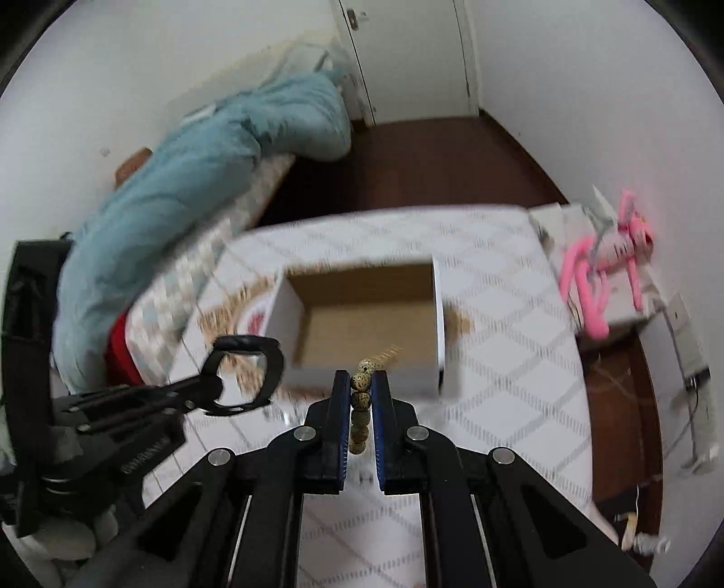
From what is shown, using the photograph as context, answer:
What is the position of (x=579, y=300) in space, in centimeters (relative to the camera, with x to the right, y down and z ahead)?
(51.5, -1.7, 50.6)

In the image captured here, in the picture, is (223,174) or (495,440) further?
(223,174)

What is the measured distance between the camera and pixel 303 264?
42.4 centimetres

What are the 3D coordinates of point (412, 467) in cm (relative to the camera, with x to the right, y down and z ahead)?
(1.5, 4.5, 6.8)

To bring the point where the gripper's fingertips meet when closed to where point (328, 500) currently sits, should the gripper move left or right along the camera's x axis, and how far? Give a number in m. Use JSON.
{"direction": "left", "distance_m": 0.032}

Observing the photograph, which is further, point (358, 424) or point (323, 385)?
point (323, 385)

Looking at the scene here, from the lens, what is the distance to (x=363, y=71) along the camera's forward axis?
1.512 metres

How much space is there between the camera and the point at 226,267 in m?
0.477

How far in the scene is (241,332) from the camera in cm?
37.5

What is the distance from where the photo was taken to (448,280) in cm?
34.6

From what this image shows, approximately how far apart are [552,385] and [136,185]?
0.825 meters

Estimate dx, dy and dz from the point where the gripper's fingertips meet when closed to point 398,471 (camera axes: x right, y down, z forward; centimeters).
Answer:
(0.9, 0.9, -6.2)

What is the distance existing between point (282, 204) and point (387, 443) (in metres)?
1.539

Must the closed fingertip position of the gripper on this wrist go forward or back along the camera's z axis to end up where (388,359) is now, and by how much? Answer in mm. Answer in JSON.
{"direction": "forward", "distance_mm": 170}

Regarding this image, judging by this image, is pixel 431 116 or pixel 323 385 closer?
pixel 323 385

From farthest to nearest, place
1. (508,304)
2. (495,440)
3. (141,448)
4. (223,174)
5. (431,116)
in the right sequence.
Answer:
1. (431,116)
2. (223,174)
3. (508,304)
4. (495,440)
5. (141,448)

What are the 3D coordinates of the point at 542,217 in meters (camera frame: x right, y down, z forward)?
(0.537, -0.264, 0.663)

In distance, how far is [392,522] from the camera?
0.665 feet

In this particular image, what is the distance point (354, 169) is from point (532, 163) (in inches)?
39.73

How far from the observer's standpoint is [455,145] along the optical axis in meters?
1.457

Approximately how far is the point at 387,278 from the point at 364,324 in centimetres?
6.3

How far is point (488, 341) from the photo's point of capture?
11.28 inches

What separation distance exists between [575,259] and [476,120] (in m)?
1.772

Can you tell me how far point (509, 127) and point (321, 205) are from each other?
50.26 inches

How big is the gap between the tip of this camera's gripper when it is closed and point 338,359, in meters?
0.190

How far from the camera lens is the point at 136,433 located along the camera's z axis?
72 millimetres

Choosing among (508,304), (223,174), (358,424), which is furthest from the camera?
(223,174)
